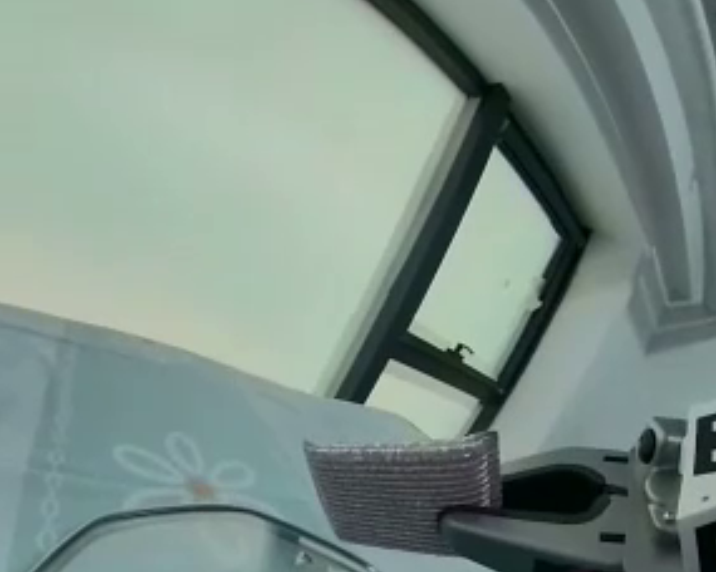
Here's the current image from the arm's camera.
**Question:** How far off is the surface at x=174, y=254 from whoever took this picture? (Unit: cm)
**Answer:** Approximately 86.2 cm.

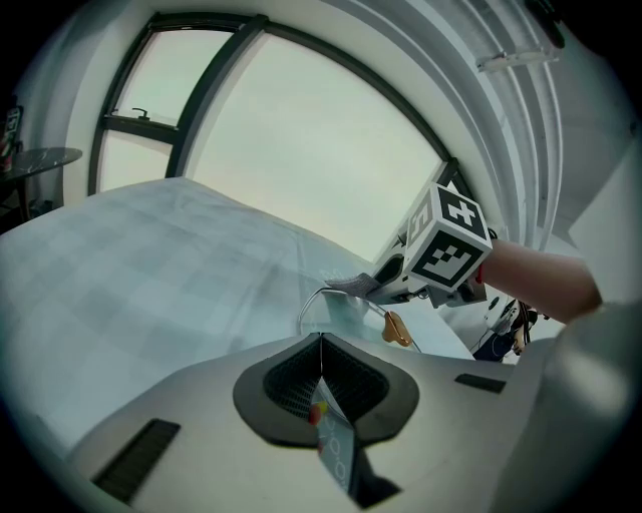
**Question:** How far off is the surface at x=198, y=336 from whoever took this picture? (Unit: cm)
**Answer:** Approximately 12.6 cm.

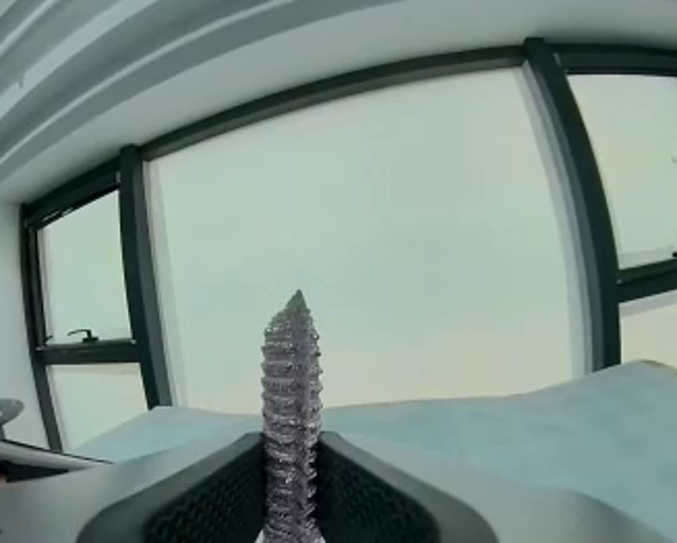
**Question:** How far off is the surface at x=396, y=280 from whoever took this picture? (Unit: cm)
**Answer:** Approximately 106.7 cm.

